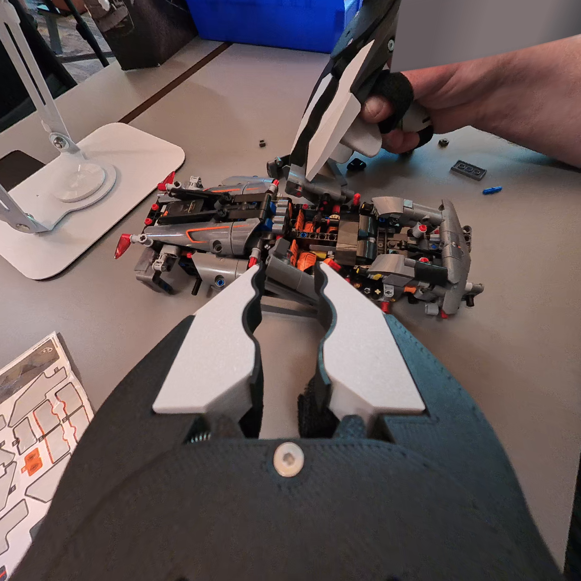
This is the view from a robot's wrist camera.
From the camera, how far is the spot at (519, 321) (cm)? 19.6 cm.
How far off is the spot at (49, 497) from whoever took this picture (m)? 0.169 m.
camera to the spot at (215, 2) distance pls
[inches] 15.7 in.
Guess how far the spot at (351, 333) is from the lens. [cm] 8.5 cm.
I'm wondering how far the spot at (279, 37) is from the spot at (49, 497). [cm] 63.2 cm.
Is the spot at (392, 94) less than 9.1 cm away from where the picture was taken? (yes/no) No.
